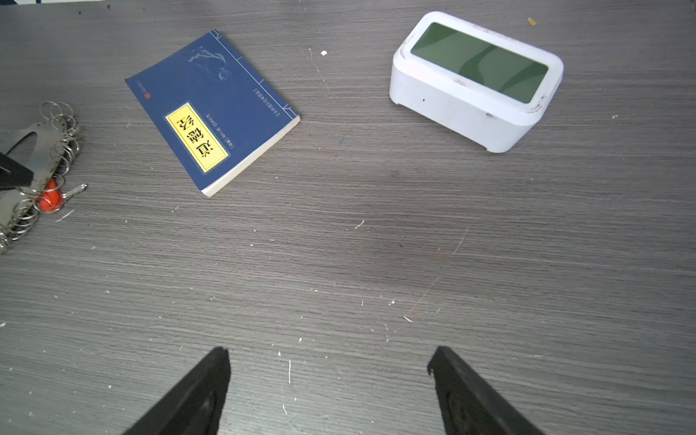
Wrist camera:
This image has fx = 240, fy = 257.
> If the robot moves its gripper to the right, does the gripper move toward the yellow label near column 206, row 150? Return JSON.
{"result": false}
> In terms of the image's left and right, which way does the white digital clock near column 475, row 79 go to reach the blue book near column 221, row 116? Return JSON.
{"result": "left"}
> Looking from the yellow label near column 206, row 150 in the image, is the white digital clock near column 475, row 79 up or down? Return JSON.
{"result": "up"}
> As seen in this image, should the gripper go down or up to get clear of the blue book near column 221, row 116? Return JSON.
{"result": "down"}
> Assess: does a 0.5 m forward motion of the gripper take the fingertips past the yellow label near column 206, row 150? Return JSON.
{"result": true}
